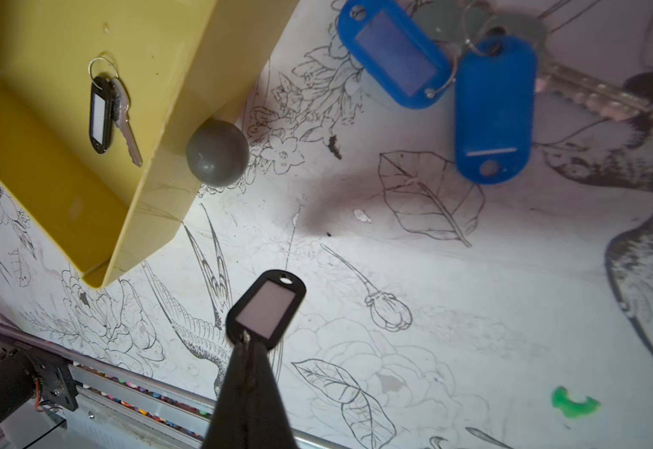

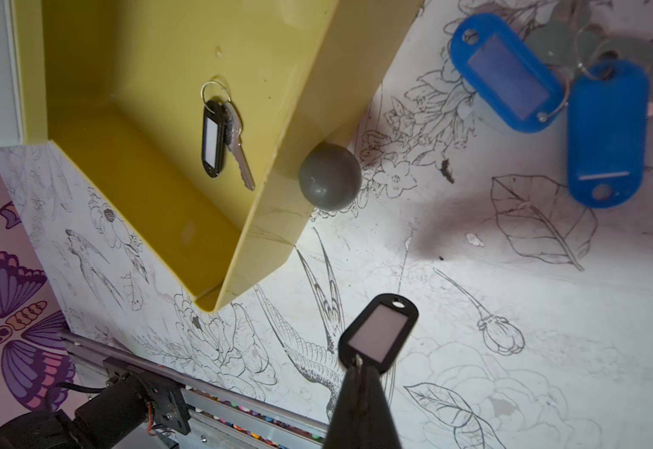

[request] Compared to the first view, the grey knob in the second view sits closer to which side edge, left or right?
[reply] right
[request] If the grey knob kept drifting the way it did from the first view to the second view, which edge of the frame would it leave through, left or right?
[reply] right
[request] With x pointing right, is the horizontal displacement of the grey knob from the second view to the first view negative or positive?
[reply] negative
